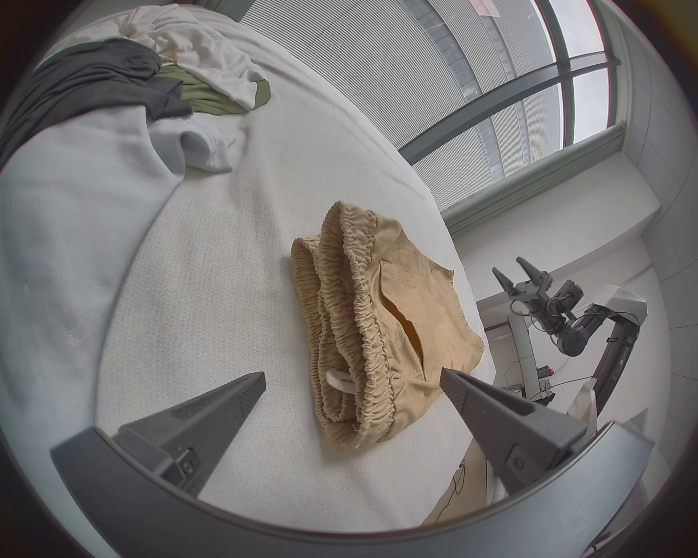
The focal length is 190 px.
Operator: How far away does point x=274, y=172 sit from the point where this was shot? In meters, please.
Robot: 0.169 meters.
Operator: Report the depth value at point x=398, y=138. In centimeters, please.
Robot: Maybe 113.7 centimeters.
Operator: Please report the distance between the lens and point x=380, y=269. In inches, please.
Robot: 7.2 inches or so.
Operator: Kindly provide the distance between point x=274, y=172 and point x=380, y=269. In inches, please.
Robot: Somewhere around 5.8 inches.
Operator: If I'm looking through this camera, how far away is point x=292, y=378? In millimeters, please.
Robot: Around 114 millimeters.
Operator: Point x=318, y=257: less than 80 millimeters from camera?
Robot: no
